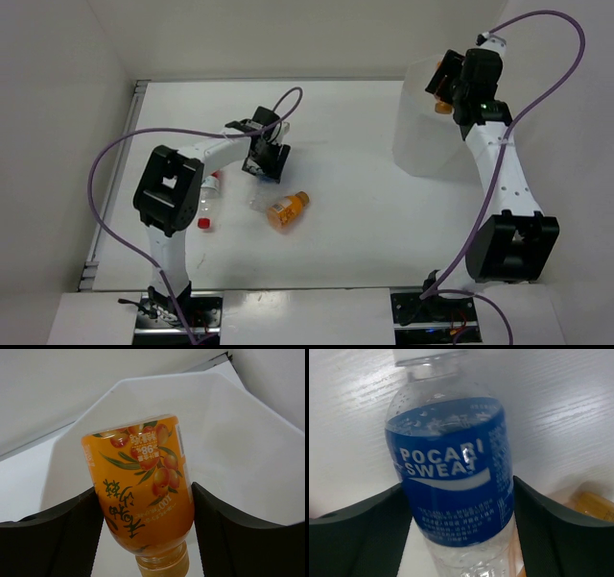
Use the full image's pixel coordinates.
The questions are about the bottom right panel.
I want to know how far the blue bottle at (x=449, y=475) is from the camera.
1: 1.4 centimeters 2: 4.8 centimeters 3: 2.6 centimeters 4: 8.9 centimeters
4
lateral offset of the blue bottle at (x=449, y=475) from the gripper fingers? [centimetres]
Left by 0.4 centimeters
